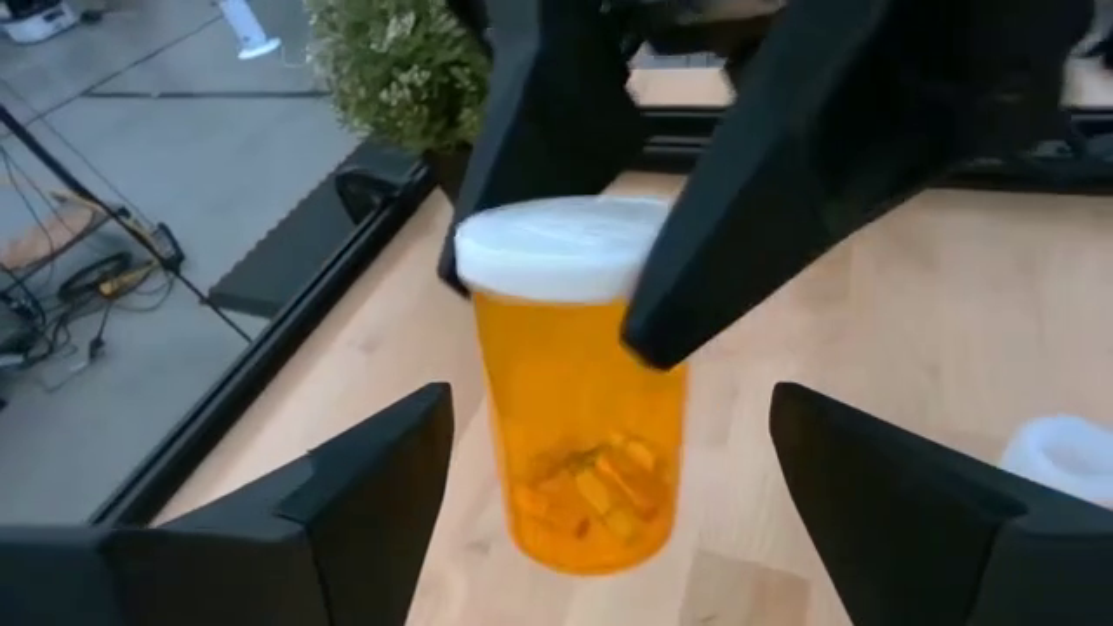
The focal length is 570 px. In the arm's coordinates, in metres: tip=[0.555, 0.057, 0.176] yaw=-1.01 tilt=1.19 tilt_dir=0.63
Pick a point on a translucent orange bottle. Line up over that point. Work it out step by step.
Translucent orange bottle: pixel (578, 409)
Spot straight below the gripper: (613, 417)
Error right in the image ~ -0.004 m
Error up in the image ~ -0.009 m
Image right, in the arm's axes = (cos(yaw), sin(yaw)) = (cos(-1.01), sin(-1.01)) = (0.532, -0.847)
Image up, in the arm's axes = (-sin(yaw), cos(yaw)) = (0.847, 0.532)
Move = error right * image right + error up * image up = -0.004 * (0.532, -0.847) + (-0.009) * (0.847, 0.532) = (-0.010, -0.001) m
Goal = tip + move = (0.555, 0.057) + (-0.010, -0.001) = (0.545, 0.056) m
Distance to move = sqrt((-0.010)**2 + (-0.001)**2) = 0.010 m
Already lined up (within 0.02 m)? 0.010 < 0.02, so yes
